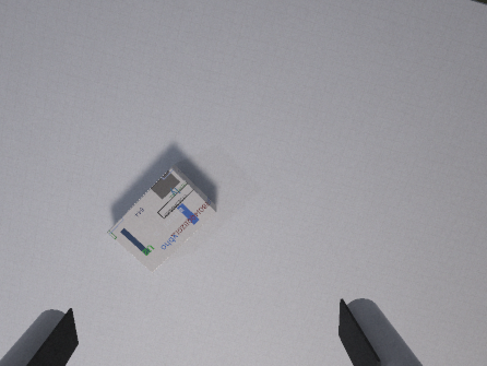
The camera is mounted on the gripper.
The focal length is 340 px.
Input: fingertips to the surface at (440, 341), full move in tool frame pls
Answer in a sentence.
Output: The fingertips need to go 247 mm to the right, 192 mm down and 237 mm forward.
Input: how much left or right till im lined up with the box near (163, 219)
Tell me briefly.
Output: Close to 52 mm to the left.
Input: Quick sanity check: is the surface at (461, 207) closer than 200 mm to the end effector tips?
Output: No.
